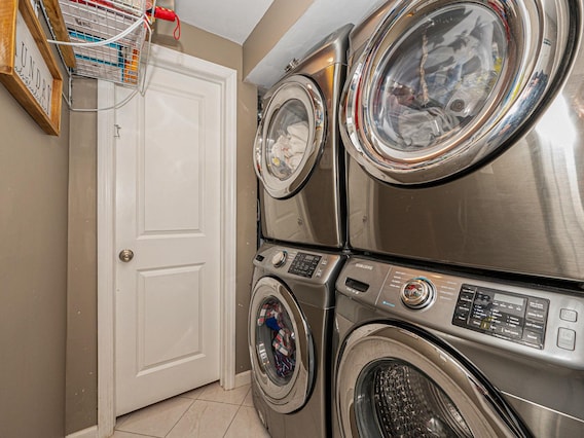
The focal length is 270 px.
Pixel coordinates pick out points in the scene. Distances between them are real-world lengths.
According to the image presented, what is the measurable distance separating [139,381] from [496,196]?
2017 millimetres

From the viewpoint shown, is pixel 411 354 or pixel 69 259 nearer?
pixel 411 354

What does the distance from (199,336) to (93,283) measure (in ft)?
2.42

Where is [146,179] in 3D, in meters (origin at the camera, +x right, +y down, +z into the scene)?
(-0.88, -0.24, 1.66)

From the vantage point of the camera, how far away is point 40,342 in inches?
40.1

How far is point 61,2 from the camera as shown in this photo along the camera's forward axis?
1.01 meters

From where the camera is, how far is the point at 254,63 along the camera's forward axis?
1742 millimetres

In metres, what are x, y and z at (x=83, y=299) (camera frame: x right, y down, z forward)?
(-1.10, 0.43, 1.46)

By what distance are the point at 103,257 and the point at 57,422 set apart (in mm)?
758

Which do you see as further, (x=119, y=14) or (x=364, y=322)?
(x=119, y=14)

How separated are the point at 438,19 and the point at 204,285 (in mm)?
1811

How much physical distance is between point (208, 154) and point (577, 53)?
1.75m

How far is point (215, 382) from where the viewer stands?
1934mm

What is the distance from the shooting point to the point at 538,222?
1.88 ft

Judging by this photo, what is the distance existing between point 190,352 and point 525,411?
1.79 meters

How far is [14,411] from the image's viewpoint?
2.68ft

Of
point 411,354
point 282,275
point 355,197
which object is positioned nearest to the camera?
point 411,354

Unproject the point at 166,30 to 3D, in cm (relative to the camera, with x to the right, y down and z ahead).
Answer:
(-75, -113, 164)

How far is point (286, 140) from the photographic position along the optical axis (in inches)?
59.3

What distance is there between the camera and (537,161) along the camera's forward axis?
567 millimetres

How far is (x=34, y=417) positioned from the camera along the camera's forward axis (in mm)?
975

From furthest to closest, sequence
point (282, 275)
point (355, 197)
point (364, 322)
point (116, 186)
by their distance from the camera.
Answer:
point (116, 186)
point (282, 275)
point (355, 197)
point (364, 322)

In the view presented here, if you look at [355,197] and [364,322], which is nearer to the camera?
[364,322]
